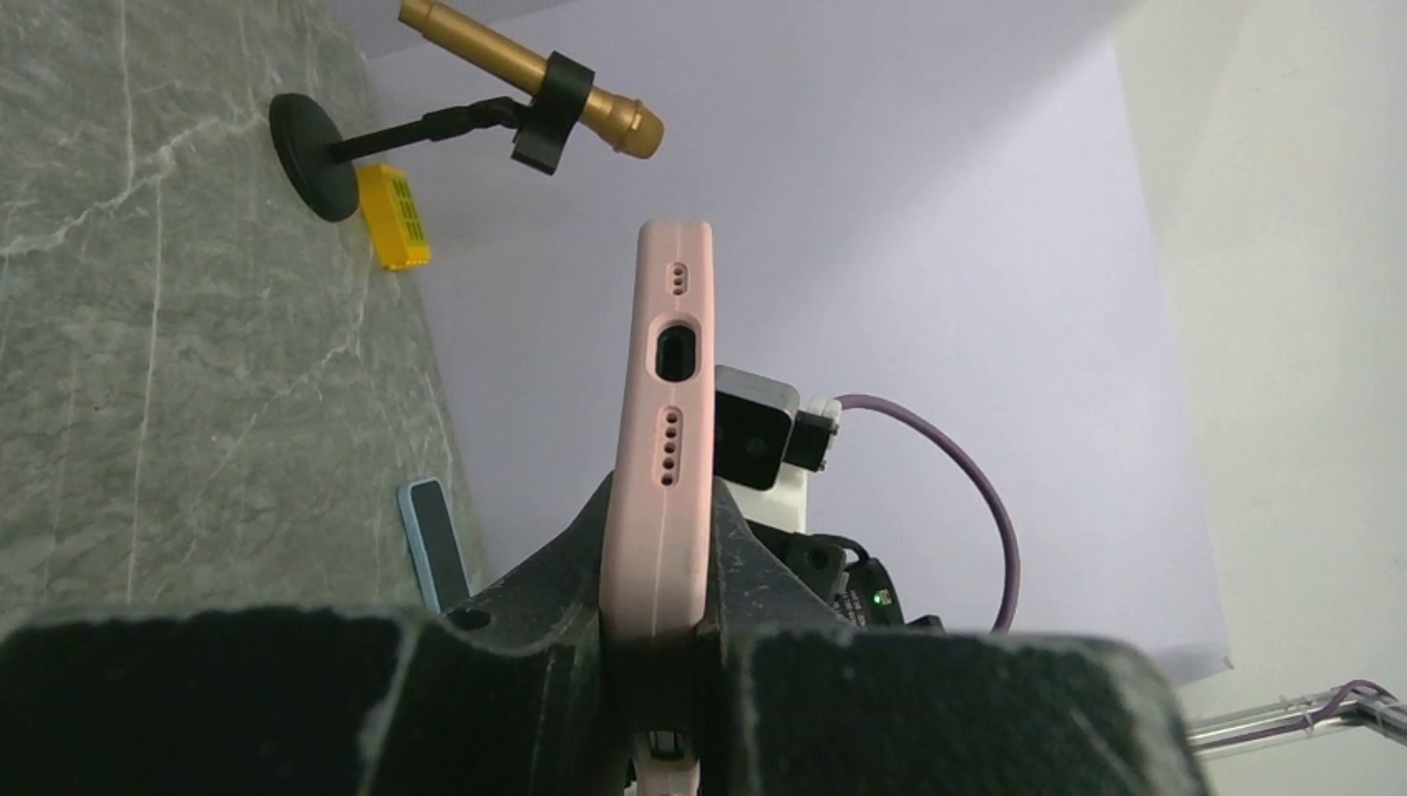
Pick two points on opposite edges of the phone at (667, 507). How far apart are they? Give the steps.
True size ≈ 1.3 cm
Endpoints: (609, 505), (710, 510)
Apparent size = √((710 − 609)² + (510 − 505)²) = 101 px
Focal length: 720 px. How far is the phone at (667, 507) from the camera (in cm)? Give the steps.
Depth = focal length × true size / apparent size = 720 × 1.3 / 101 = 9.3 cm
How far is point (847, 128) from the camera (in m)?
0.852
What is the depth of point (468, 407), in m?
0.843
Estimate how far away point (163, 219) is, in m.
0.426
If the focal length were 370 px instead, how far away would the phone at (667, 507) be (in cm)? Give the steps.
Depth = focal length × true size / apparent size = 370 × 1.3 / 101 = 4.8 cm
